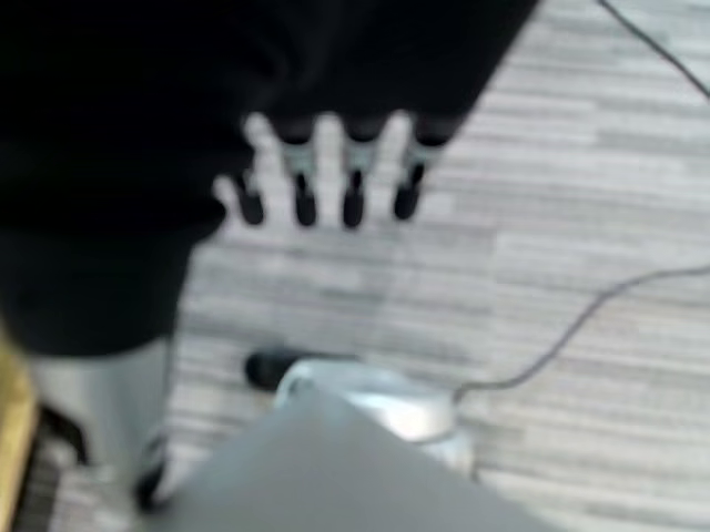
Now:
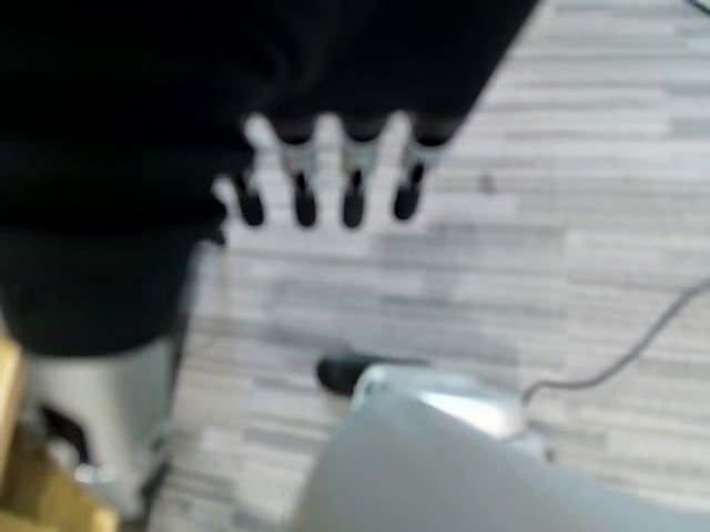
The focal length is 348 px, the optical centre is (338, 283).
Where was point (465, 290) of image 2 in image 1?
[400, 287]
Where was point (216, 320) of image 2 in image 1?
hidden
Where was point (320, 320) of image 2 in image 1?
[253, 313]
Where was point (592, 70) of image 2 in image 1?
[530, 79]
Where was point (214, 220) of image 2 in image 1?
on the gripper
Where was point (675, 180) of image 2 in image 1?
[597, 189]
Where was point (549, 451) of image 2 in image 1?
[471, 445]
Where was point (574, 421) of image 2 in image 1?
[494, 416]
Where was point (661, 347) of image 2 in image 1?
[578, 346]
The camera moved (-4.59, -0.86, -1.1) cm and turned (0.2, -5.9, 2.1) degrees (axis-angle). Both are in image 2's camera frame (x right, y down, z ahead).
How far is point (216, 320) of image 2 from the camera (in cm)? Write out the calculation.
Same point in image 1: hidden, so can't triangulate
Depth ≈ 64.2 cm
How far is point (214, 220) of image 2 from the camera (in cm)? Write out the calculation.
Same point in image 1: it moves with the camera, so can't triangulate
Depth ≈ 8.2 cm
